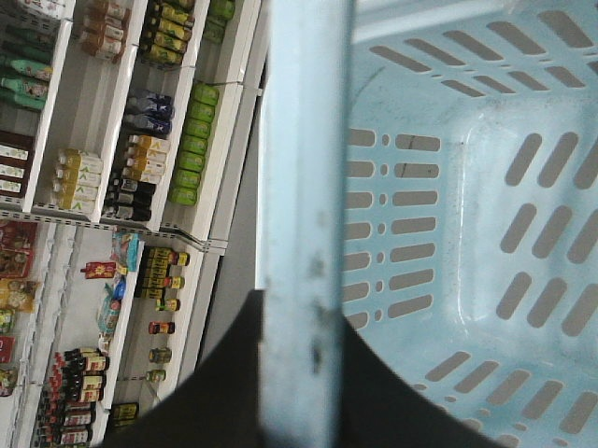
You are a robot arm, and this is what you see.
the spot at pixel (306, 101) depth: 7.6 centimeters
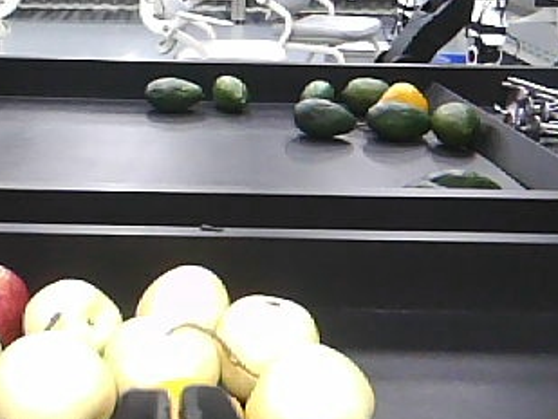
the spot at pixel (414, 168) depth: 126.6 centimeters
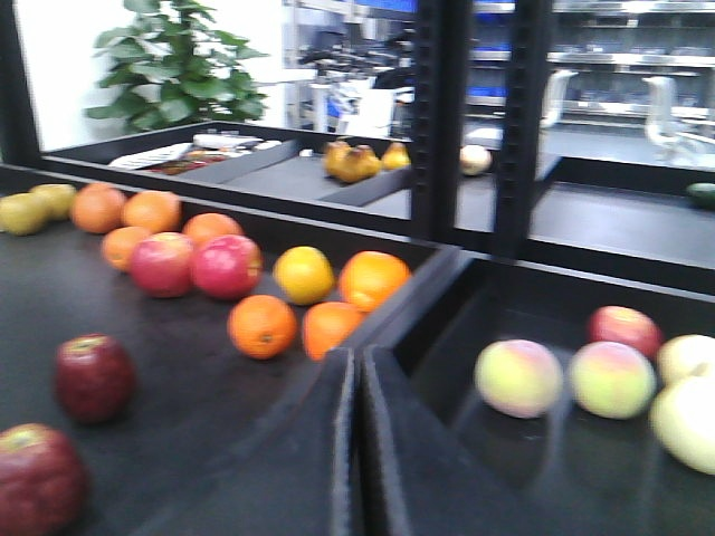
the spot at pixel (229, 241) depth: 78.2 centimeters
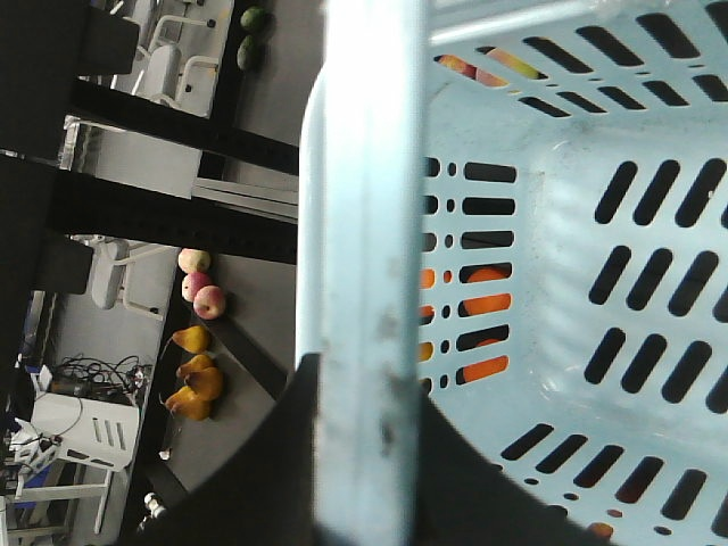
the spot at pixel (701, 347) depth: 26.2 centimeters
